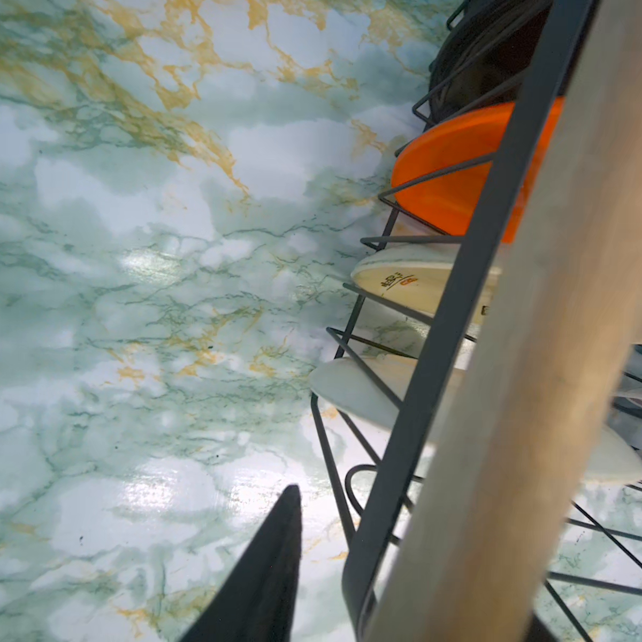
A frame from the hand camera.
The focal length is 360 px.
Operator: Are my fingertips within 0.8 inches of the dish rack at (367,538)?
Robot: Yes
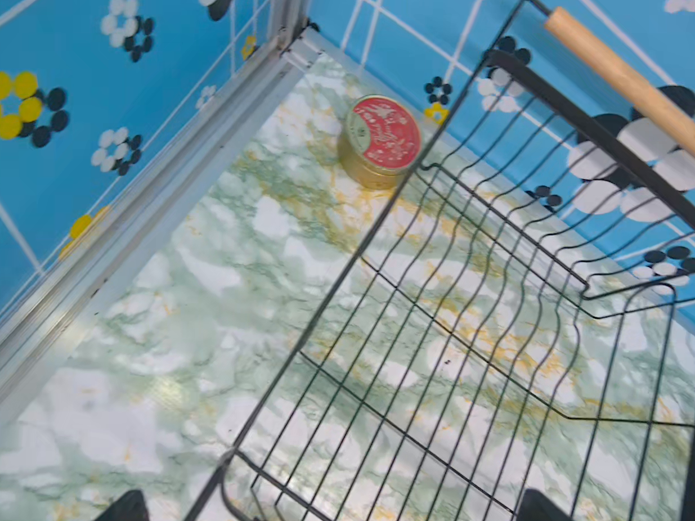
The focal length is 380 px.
Operator: Are my fingertips within 11 inches of the red-lidded tin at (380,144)?
Robot: No
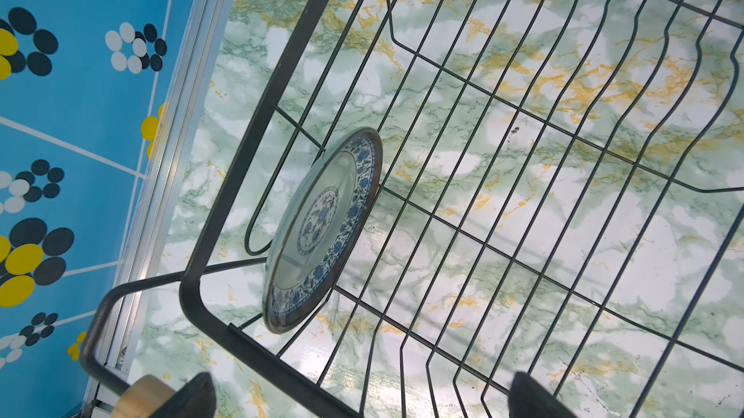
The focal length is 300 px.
Operator: Are my fingertips within 2 inches of the blue-patterned plate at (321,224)?
Robot: No
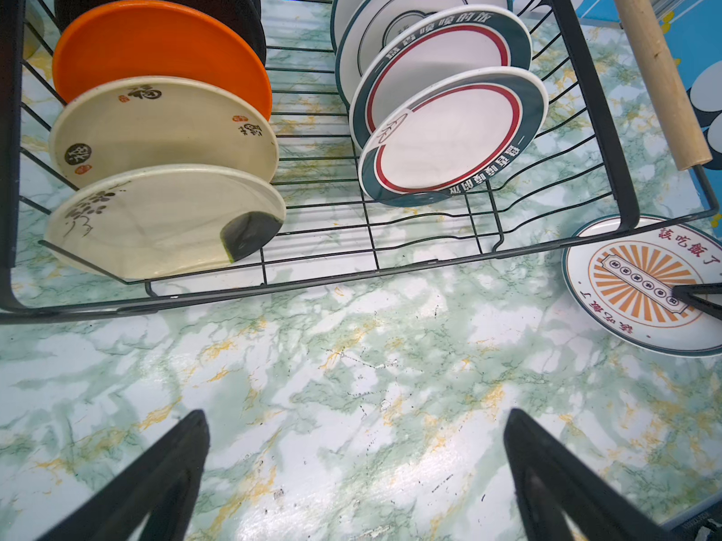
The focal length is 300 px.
Operator: Are my fingertips within 6 inches of the orange plate at (130,38)?
Robot: No
